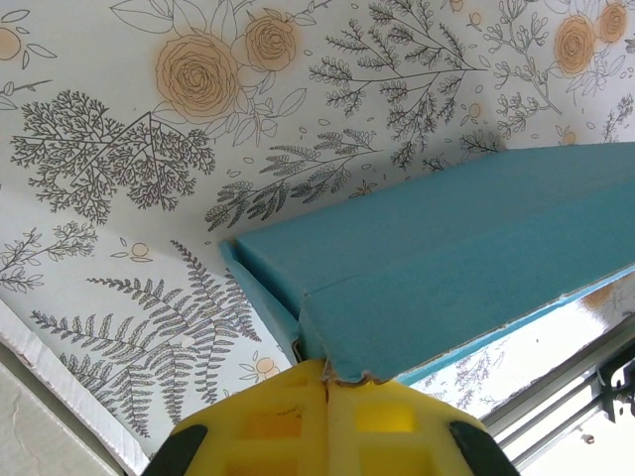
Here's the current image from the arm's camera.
Please estimate how far the spot at pixel (428, 64) lies from the spot at pixel (497, 376). Measure in cm. Just the number.
Answer:
24.6
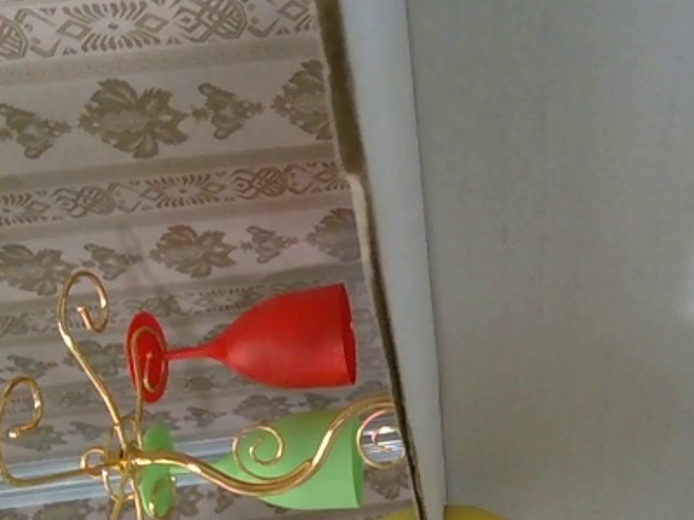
Please estimate how far the spot at pixel (276, 200) lies from the spot at pixel (111, 361). Measure in cm. Just the number.
Answer:
29.0
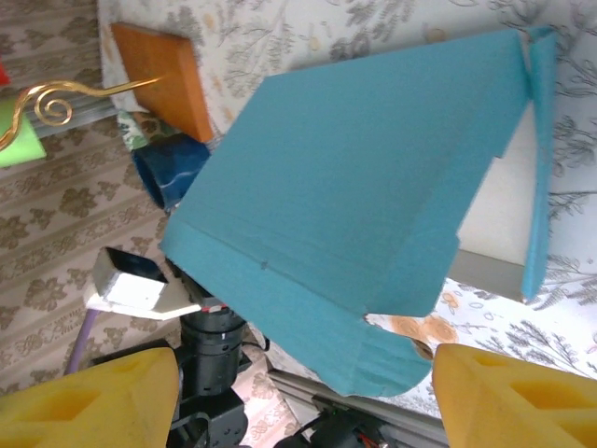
Please estimate how far the spot at pixel (484, 273) lies from the spot at pixel (496, 283). Measure in cm. Just the number.
Answer:
1.0
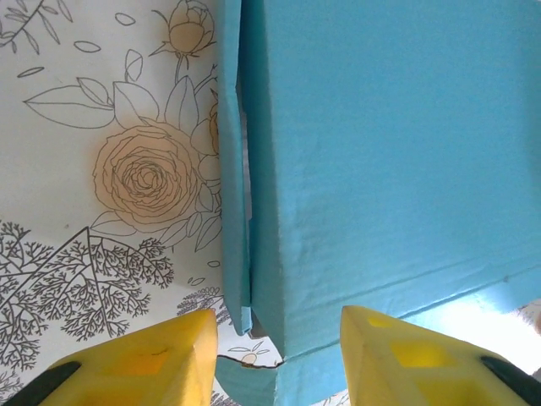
Please estimate how far the spot at pixel (27, 46) lies from the spot at pixel (209, 14). Measure in cm. Just the number.
Answer:
6.0
